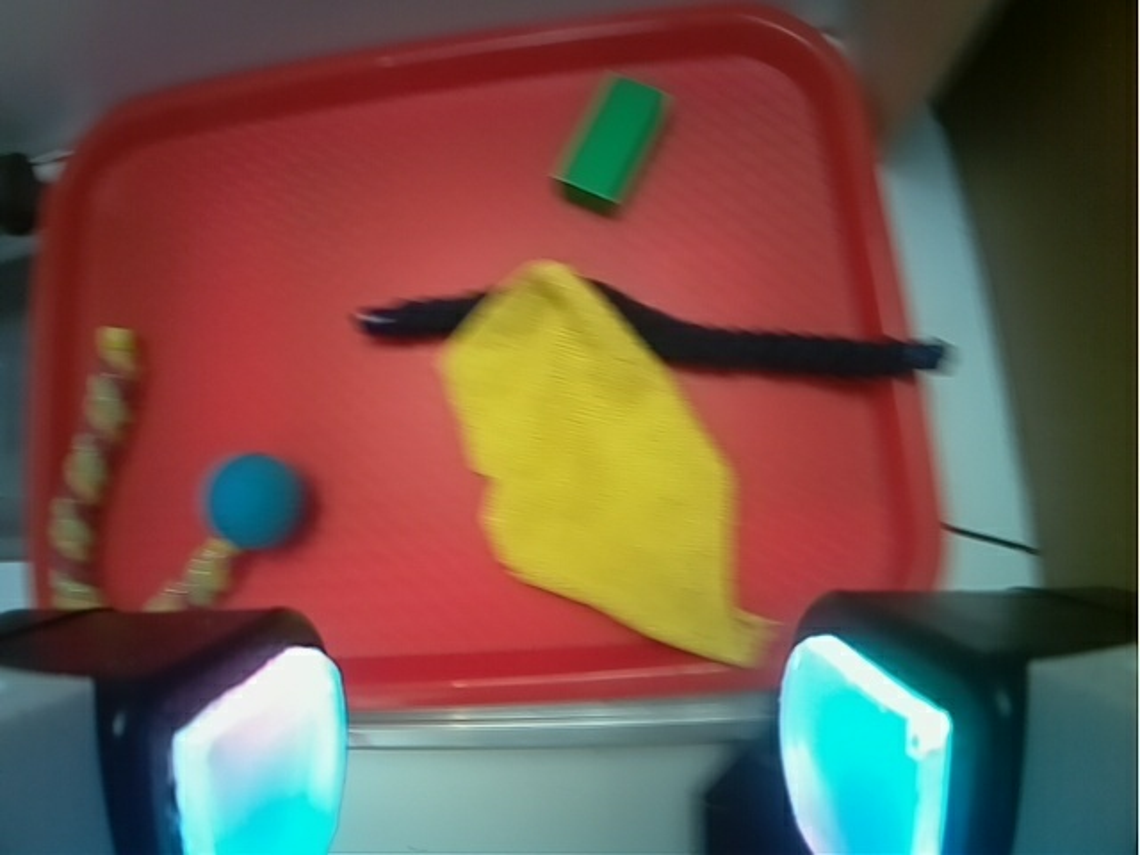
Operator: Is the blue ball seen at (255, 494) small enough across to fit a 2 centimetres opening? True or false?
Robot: false
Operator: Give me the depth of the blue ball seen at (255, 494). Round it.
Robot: Roughly 29 centimetres.
